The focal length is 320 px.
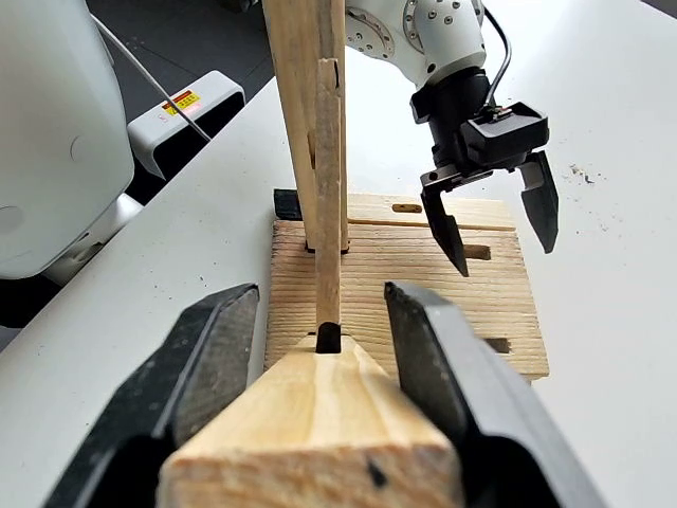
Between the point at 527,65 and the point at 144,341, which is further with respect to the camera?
the point at 527,65

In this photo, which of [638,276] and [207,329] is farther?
[638,276]

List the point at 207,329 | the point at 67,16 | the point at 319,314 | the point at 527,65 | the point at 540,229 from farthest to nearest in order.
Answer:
1. the point at 527,65
2. the point at 540,229
3. the point at 67,16
4. the point at 319,314
5. the point at 207,329

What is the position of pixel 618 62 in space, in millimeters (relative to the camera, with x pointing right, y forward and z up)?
(395, 436, 289)

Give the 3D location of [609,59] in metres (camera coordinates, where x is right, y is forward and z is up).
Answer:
(0.383, 0.436, 0.293)

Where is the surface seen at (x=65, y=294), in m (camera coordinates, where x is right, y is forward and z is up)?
(-0.228, 0.273, -0.020)

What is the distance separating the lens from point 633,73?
1.410 ft

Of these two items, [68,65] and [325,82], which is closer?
[325,82]

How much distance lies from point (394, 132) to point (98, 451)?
1.239 feet

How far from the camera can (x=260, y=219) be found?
1.025 ft

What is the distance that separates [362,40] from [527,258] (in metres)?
0.251

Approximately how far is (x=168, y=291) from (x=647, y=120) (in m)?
0.592

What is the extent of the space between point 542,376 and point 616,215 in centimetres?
21.5

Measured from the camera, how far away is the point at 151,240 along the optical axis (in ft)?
0.969

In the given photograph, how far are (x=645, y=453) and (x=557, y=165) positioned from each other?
28.7 centimetres

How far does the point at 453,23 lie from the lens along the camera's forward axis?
227mm

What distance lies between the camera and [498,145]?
0.204 meters

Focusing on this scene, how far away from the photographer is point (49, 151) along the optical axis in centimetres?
19.4

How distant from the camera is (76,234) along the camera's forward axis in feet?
0.803

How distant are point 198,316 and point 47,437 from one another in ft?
0.878

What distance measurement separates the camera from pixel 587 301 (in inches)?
11.89

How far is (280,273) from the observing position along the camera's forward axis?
271 millimetres

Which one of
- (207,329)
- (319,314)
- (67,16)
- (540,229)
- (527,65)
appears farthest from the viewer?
(527,65)
